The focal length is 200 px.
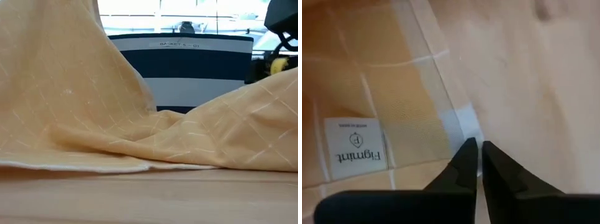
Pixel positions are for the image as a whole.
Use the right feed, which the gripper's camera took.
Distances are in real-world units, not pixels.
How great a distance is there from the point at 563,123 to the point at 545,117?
11 mm

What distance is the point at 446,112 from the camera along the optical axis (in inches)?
4.35

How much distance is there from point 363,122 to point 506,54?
8.6 cm

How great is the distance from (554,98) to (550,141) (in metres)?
0.02

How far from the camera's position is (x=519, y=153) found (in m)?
0.11

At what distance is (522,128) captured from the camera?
11.0 cm

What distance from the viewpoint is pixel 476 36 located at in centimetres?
11.3

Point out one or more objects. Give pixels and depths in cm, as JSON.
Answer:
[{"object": "white label", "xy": [357, 149], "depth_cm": 10.4}]

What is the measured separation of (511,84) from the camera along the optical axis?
0.366ft

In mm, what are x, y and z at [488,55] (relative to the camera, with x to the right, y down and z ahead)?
(21, -32, 113)

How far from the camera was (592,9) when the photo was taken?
11.8cm

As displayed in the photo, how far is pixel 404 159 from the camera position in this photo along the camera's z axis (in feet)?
0.35

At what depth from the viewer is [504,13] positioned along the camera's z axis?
0.373ft

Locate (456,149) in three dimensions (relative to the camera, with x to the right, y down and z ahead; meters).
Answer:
(0.003, 0.020, 0.109)

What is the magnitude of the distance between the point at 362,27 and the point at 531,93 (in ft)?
0.33
